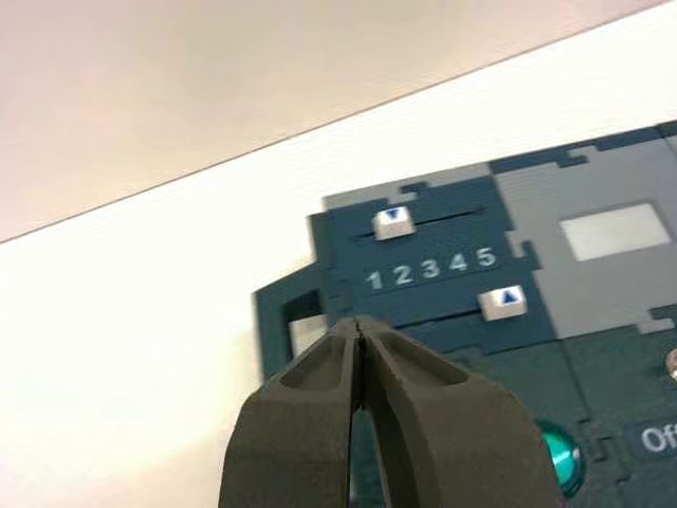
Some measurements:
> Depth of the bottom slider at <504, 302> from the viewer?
approx. 0.219 meters
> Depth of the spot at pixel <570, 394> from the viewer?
approx. 0.211 meters
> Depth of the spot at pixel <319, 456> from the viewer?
approx. 0.070 meters
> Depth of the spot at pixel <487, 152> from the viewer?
approx. 0.377 meters
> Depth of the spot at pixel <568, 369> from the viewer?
approx. 0.215 meters
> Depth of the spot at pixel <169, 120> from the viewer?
approx. 0.351 meters
